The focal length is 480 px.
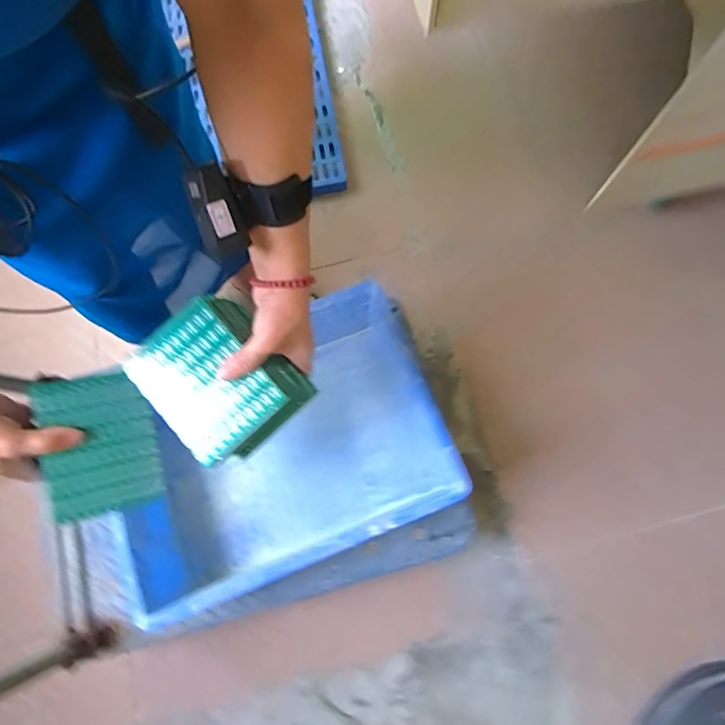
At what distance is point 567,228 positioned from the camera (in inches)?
57.27

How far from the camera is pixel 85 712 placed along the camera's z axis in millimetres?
901

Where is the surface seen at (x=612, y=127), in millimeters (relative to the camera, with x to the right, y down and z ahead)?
(641, -602, 1238)

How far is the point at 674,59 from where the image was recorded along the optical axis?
105.1cm

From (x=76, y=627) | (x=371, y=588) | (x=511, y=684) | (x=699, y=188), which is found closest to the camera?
(x=76, y=627)

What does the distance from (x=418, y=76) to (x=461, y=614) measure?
1558 mm

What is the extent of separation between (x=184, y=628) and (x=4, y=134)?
2.412ft

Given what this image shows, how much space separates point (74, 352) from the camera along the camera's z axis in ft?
3.622

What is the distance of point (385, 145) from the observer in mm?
1256

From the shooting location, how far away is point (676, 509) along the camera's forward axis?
0.967m

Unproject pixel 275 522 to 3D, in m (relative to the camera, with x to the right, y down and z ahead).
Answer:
(-0.146, 0.271, 0.816)

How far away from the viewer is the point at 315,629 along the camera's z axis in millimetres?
953

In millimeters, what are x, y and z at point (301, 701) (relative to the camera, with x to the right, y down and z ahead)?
(-112, 623, 888)

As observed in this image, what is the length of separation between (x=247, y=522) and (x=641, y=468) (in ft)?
2.609

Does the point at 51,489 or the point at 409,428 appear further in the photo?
the point at 409,428

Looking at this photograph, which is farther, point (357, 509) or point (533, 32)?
point (533, 32)

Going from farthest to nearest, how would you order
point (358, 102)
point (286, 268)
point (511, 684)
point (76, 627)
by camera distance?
1. point (358, 102)
2. point (511, 684)
3. point (76, 627)
4. point (286, 268)

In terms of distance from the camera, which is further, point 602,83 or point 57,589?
point 602,83

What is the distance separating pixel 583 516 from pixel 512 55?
1.247m

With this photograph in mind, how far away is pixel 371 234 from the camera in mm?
1204

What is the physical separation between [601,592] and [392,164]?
108.4cm

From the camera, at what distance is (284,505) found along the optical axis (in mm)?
825

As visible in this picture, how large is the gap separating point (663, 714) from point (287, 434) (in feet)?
2.797
